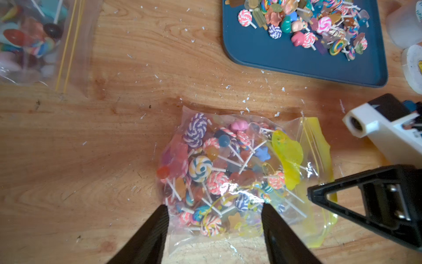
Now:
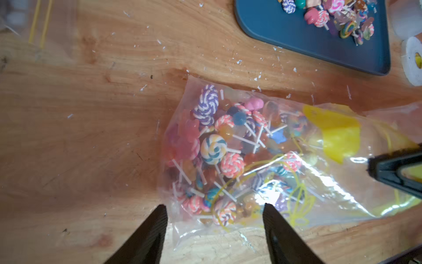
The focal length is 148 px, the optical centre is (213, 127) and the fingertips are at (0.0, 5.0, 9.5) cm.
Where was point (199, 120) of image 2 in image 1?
[187, 143]
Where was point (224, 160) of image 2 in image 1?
[209, 178]
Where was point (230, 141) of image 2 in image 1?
[216, 160]
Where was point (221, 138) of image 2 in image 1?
[206, 159]
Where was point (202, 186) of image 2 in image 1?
[192, 202]
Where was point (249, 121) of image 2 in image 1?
[233, 143]
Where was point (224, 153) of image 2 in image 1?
[210, 172]
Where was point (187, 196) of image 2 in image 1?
[178, 211]
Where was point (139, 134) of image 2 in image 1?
[139, 156]
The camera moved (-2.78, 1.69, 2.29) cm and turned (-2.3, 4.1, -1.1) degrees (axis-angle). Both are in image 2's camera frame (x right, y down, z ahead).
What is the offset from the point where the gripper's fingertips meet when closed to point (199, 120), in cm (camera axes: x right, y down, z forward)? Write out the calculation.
Match in image 1: (187, 143)
Lens distortion: small
With the camera's turn undone = (187, 143) rotated by (2.3, -4.1, 1.1) degrees = (176, 137)
Disparity in x = 176 - 199 = -23 px
Pixels from centre = 176 - 213 = -37 px
Depth = (focal length * move right - pixels from centre * move ahead) / disparity = (148 * (-2.78) - (-37) * 2.29) / (-23) = (-411.44 - (-84.73)) / (-23) = -326.71 / (-23) = 14.2 cm
Right of the camera = (x - centre x) * depth / focal length = (199 - 213) * 14.2 / 148 = -1.3 cm
Down from the camera = (y - centre y) * depth / focal length = (120 - 127) * 14.2 / 148 = -0.7 cm
Offset = (right, down, depth) - fingertips = (-1.3, -0.7, 14.2) - (0.0, 5.0, 9.5) = (-1.3, -5.7, 4.7) cm
Between the fingers? no
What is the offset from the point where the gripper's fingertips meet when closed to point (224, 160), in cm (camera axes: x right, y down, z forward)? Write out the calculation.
Match in image 1: (209, 178)
Lens distortion: small
With the camera's turn undone = (209, 178) rotated by (2.3, -4.1, 1.1) degrees = (198, 171)
Disparity in x = 198 - 224 = -26 px
Pixels from centre = 198 - 213 = -15 px
Depth = (focal length * move right - pixels from centre * move ahead) / disparity = (148 * (-2.78) - (-15) * 2.29) / (-26) = (-411.44 - (-34.35)) / (-26) = -377.09 / (-26) = 14.5 cm
Right of the camera ≈ 1.0 cm
Down from the camera ≈ 3.0 cm
Offset = (right, down, depth) - fingertips = (1.0, 3.0, 14.5) - (0.0, 5.0, 9.5) = (1.0, -2.0, 5.0) cm
Between the fingers? no
